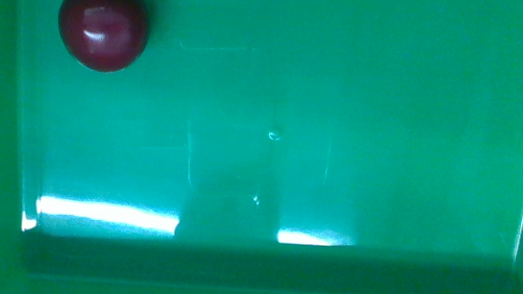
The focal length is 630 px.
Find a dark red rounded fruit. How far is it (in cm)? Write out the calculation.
Pixel: (102, 23)
Edge pixels: (59, 30), (147, 30)
Size in pixels = 147 - 59 = 88 px
Physical size ~ 5.2 cm
Depth = focal length * physical size / size in pixels = 630 * 5.2 / 88 = 37.2 cm
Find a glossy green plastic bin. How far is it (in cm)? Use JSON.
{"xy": [297, 175], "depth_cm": 43.0}
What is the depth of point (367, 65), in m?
0.414
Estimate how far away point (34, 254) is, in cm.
44.4
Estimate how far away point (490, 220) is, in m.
0.434
